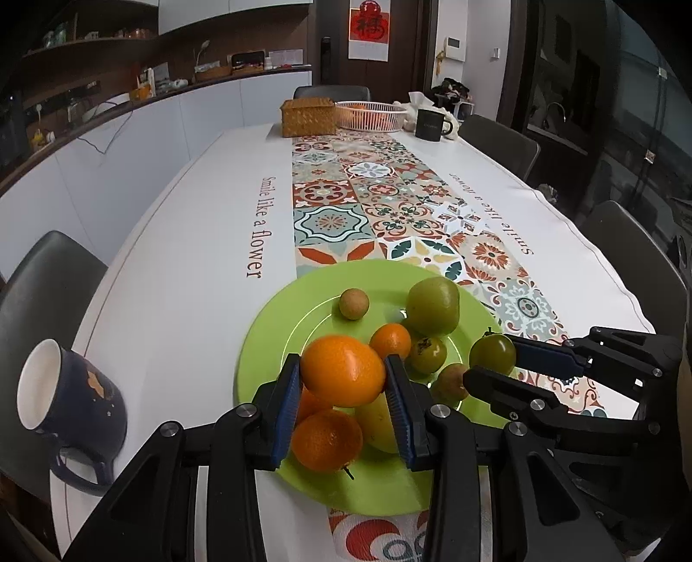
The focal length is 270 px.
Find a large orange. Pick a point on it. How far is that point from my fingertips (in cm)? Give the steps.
Where the fingertips would meet: pixel (342, 363), depth ~ 13.1 cm
Large orange: pixel (341, 371), depth ~ 10.0 cm
Ahead = object depth - fingertip depth = 10.0 - 13.1 = -3.1 cm
Right of the fingertips ~ 0.0 cm
Down from the fingertips ~ -0.5 cm
Distance = sqrt(ahead**2 + right**2 + down**2) = sqrt((-3.1)**2 + 0.0**2 + (-0.5)**2) = 3.1 cm
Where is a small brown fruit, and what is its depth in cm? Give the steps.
Position in the image: (354, 303)
Edge pixels: (354, 288), (354, 320)
Size in pixels = 320 - 288 = 32 px
Real size ~ 2.7 cm
Depth = focal length * real size / size in pixels = 270 * 2.7 / 32 = 22.8 cm
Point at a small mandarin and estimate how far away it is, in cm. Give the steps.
Position in the image: (390, 341)
Edge pixels: (369, 342), (411, 341)
Size in pixels = sqrt((411 - 369)**2 + (342 - 341)**2) = 42 px
Real size ~ 3.2 cm
Depth = focal length * real size / size in pixels = 270 * 3.2 / 42 = 20.6 cm
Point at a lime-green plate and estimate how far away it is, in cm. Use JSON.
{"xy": [268, 337], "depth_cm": 20.6}
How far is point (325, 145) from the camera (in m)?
0.601
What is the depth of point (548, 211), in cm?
45.1
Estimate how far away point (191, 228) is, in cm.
34.7
